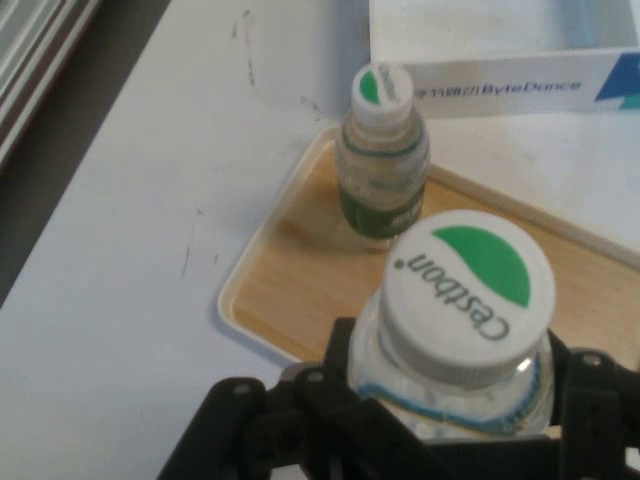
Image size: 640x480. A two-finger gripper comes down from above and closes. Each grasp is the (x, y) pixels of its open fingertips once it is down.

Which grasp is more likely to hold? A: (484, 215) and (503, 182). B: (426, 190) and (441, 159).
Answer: A

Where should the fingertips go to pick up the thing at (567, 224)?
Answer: [[496, 219], [511, 187]]

